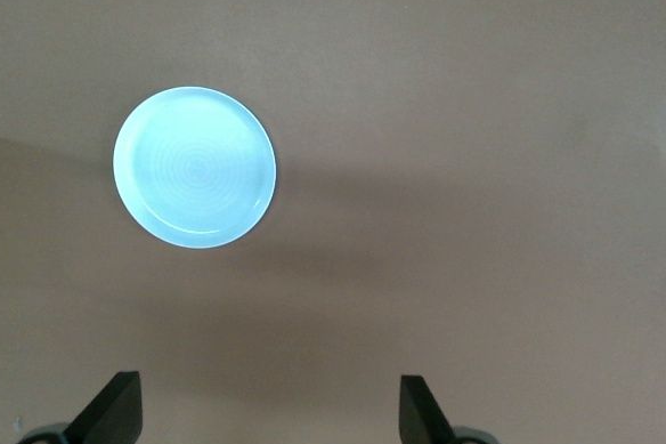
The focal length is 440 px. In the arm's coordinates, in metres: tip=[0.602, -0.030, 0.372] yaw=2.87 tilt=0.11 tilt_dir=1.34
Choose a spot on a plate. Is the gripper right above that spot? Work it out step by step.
Plate: pixel (193, 152)
Spot straight below the gripper: (289, 204)
Offset right in the picture ≈ -0.110 m
Offset up in the picture ≈ 0.065 m
Picture right, in the arm's axes = (cos(yaw), sin(yaw)) = (cos(2.87), sin(2.87)) = (-0.963, 0.268)
Picture up, in the arm's axes = (-sin(yaw), cos(yaw)) = (-0.268, -0.963)
Move = offset right · picture right + offset up · picture up = -0.110 · (-0.963, 0.268) + 0.065 · (-0.268, -0.963) = (0.089, -0.092) m
New position = tip + move = (0.602, -0.030) + (0.089, -0.092) = (0.691, -0.122) m
Distance to move = √(0.089² + (-0.092)²) = 0.128 m
Lined up (within 0.02 m)? 0.128 ≥ 0.02, so no
